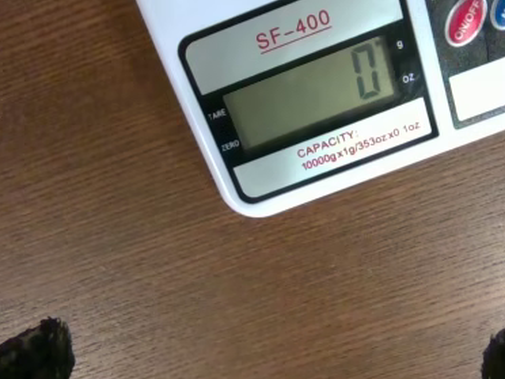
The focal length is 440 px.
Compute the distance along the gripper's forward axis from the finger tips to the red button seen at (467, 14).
7.3cm.
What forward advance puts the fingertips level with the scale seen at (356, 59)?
7.0cm.
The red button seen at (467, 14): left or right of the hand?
Right.
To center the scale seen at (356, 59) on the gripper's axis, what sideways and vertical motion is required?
2.2cm right; 5.1cm up.
